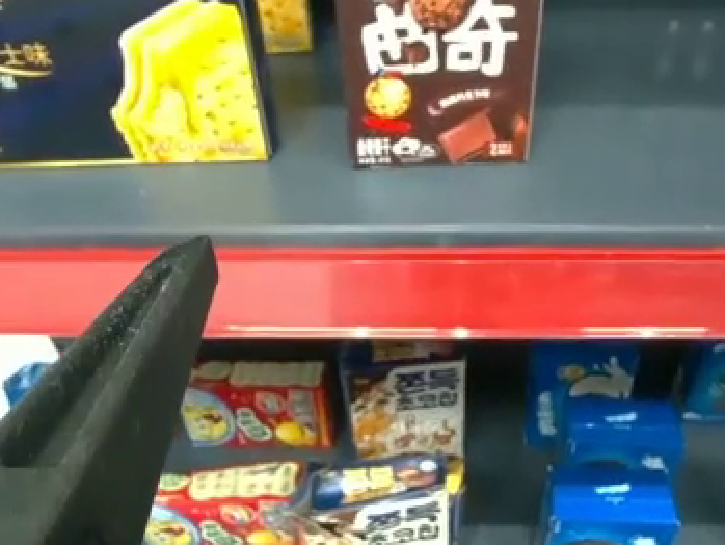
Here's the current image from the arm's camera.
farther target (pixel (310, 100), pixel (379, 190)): pixel (310, 100)
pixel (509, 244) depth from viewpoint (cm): 30.7
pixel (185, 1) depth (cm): 31.4
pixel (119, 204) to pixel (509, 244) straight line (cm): 18.3
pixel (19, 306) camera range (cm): 32.9
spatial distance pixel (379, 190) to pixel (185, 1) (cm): 11.7
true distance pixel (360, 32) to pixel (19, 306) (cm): 19.6
